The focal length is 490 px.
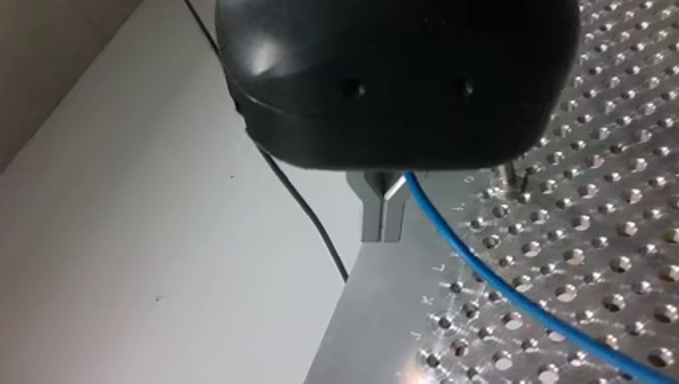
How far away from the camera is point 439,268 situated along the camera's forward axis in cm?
26.3

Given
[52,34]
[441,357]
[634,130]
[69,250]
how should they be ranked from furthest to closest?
1. [52,34]
2. [69,250]
3. [634,130]
4. [441,357]

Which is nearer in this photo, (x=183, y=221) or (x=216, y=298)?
(x=216, y=298)

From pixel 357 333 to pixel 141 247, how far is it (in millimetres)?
1312

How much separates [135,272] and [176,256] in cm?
13.8

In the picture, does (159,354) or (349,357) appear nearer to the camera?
(349,357)

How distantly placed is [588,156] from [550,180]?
2.4cm

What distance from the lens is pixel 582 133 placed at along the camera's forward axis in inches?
10.93

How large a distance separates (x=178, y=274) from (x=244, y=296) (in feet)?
0.787

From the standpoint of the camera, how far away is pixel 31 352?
1.366 m

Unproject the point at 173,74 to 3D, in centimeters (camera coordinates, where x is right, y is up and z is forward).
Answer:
(-68.0, 52.8, 194.0)

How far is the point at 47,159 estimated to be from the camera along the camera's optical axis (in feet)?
6.327

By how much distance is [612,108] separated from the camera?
0.926 ft

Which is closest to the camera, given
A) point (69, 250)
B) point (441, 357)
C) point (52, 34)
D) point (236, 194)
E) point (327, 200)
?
point (441, 357)

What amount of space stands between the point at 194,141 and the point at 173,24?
0.870m

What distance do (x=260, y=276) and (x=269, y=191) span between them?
268 millimetres

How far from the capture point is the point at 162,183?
5.129ft

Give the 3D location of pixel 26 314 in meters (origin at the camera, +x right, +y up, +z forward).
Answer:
(-0.954, -0.321, 1.459)

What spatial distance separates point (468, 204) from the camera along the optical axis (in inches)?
10.99

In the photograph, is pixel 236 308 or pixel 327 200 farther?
pixel 327 200

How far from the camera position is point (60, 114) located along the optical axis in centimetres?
211.4

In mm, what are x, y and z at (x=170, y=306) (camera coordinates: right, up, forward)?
(-449, -256, 1256)

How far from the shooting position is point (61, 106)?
7.037 feet
